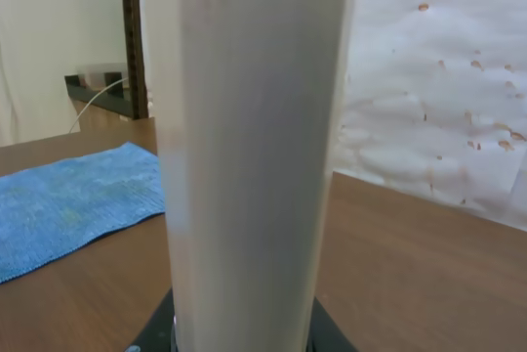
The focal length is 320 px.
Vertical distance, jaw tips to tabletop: 15.3 cm
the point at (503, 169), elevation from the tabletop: 6.5 cm
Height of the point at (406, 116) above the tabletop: 10.9 cm
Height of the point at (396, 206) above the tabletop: 0.0 cm
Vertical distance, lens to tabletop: 22.3 cm
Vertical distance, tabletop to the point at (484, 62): 18.4 cm
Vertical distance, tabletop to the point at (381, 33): 21.5 cm
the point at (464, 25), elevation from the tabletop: 22.3 cm
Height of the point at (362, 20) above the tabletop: 23.1 cm
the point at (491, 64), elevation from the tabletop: 18.2 cm
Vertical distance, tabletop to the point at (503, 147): 9.1 cm
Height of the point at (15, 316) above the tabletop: 0.0 cm
